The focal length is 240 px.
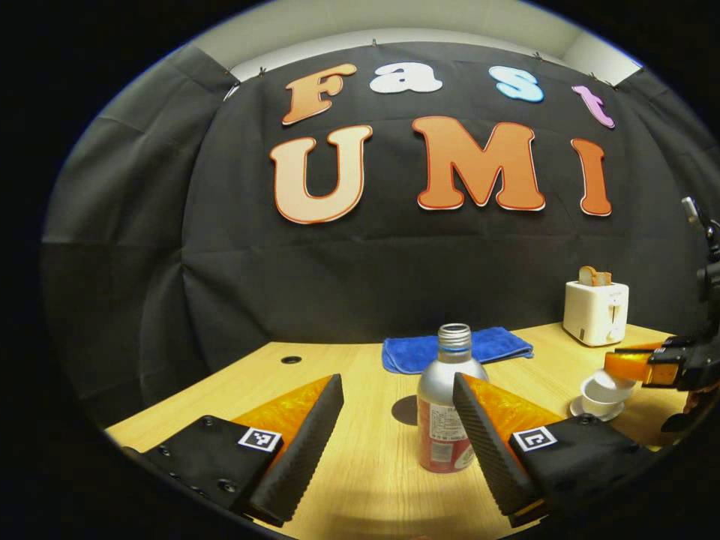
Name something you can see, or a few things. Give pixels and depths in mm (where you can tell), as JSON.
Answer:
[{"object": "dark round coaster", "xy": [406, 409], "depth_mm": 292}, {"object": "silver water bottle", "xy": [443, 410]}, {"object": "wooden table", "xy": [367, 479]}, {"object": "white teacup", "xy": [598, 401]}]

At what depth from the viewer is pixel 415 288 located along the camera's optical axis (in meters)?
0.559

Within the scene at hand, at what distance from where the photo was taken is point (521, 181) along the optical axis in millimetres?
470

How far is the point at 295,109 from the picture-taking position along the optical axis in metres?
0.529

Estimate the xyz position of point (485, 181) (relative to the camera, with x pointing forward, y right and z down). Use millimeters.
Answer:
(487, 296, -250)

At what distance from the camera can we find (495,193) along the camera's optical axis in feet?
1.606

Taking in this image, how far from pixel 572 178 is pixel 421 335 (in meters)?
0.669

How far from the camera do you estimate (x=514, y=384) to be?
29.1 cm

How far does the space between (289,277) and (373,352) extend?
292mm

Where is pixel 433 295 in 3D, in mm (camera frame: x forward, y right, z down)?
(554, 177, 69)

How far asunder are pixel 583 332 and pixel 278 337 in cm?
78.8

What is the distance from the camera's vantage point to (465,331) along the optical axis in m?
0.158

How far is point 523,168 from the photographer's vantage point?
0.462m

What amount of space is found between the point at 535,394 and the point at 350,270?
1.590 ft

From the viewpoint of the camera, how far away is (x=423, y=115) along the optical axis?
1.638 ft
